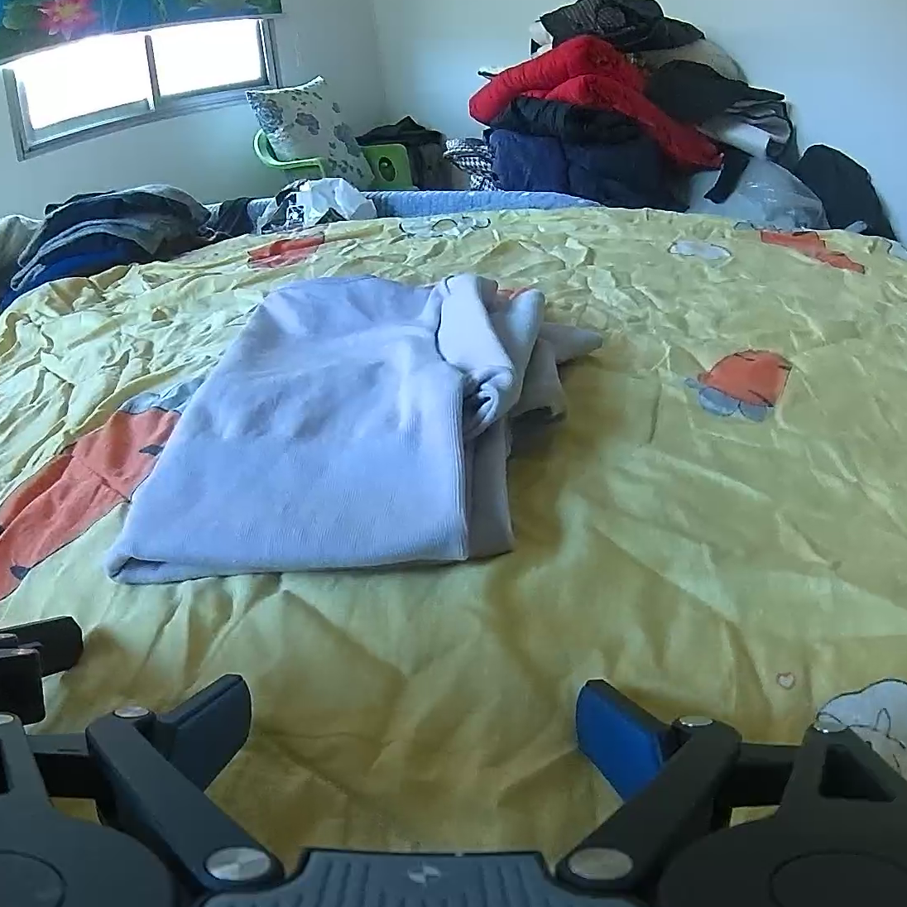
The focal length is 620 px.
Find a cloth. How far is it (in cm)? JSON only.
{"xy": [344, 435], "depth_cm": 23.9}
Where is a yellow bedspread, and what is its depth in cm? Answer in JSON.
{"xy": [813, 477], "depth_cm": 21.6}
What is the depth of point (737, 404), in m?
0.266
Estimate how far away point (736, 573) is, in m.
0.181
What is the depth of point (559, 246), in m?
0.531
